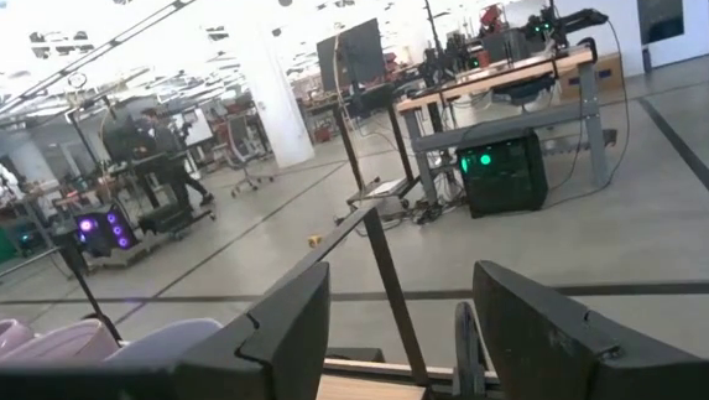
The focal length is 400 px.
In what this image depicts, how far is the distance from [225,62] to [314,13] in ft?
4.032

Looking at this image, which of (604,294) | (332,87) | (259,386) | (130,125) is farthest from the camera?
(130,125)

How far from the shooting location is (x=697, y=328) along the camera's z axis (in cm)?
129.3

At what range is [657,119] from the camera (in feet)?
10.946

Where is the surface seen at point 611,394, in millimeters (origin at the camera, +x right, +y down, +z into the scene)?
(36, 27, 54)

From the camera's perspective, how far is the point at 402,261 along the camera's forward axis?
2.440 meters

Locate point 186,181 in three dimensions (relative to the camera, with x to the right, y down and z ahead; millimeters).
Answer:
(-2008, -220, 4842)

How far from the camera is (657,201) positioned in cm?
213.5

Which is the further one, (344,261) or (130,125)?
(130,125)

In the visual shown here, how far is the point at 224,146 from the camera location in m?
5.086

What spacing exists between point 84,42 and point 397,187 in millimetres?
3931

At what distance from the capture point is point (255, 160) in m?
5.204

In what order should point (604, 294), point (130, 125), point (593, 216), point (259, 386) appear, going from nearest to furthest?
point (259, 386)
point (604, 294)
point (593, 216)
point (130, 125)

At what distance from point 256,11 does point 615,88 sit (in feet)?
14.381

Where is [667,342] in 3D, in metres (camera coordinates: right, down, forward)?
(1.035, 0.471, 1.282)

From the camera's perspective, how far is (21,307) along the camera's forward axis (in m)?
3.848

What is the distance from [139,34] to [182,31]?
0.471m

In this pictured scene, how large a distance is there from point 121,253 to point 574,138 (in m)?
4.541

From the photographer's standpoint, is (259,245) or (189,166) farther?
(189,166)

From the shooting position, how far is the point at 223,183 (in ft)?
17.086

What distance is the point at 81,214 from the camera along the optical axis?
4361mm

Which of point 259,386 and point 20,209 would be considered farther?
point 20,209

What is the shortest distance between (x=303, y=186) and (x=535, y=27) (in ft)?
9.622
